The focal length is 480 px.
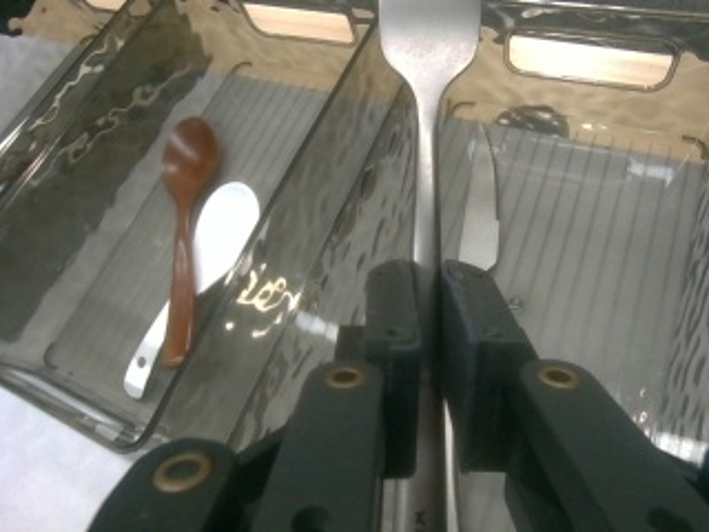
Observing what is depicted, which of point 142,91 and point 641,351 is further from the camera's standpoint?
point 142,91

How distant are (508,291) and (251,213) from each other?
15.2 cm

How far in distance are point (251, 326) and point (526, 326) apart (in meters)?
0.136

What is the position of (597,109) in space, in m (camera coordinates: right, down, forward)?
(0.140, -0.090, 0.269)

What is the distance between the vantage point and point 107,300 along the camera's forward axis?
1.030 feet

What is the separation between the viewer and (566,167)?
0.896 feet

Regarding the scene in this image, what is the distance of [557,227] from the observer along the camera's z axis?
0.853 ft

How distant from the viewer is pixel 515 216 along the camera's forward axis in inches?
10.58

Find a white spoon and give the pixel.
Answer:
[204, 260]

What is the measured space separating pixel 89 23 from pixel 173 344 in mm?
335

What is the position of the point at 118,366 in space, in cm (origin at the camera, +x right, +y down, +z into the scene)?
(-13.9, 6.0, 29.1)

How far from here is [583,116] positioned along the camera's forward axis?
277 millimetres

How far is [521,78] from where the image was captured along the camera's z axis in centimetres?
27.4

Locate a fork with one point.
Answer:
(424, 134)

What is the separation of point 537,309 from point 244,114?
244mm

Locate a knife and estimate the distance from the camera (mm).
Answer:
[479, 222], 272 mm

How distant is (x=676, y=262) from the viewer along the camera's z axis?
0.235 meters

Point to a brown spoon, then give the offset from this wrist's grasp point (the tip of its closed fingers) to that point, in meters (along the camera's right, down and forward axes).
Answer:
[182,209], offset (-0.122, -0.042, 0.195)

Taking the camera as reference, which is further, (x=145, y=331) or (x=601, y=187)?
(x=145, y=331)

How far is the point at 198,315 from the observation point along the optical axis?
27.0cm

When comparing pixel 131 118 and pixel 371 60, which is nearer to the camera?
pixel 371 60
